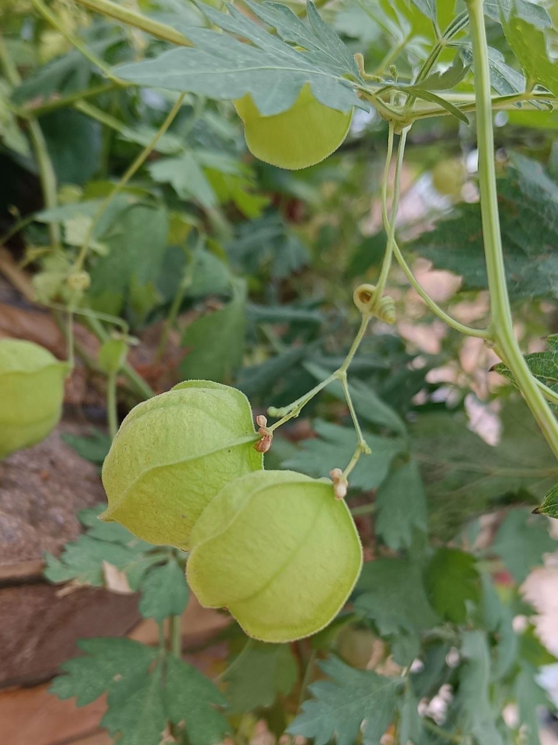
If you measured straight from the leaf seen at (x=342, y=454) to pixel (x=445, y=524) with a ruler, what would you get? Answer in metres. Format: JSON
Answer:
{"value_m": 0.057}
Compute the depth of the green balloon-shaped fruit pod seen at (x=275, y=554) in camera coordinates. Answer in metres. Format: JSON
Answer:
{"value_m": 0.145}
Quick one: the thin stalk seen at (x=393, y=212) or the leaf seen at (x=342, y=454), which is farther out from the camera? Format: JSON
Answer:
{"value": "leaf"}
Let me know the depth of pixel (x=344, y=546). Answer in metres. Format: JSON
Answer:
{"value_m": 0.149}
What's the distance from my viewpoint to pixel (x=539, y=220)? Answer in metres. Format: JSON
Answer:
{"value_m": 0.203}
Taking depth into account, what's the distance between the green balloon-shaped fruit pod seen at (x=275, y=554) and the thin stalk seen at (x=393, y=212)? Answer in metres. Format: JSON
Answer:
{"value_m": 0.065}
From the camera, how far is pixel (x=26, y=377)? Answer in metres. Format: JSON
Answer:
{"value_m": 0.196}
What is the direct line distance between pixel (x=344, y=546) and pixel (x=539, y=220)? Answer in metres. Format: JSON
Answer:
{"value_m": 0.095}
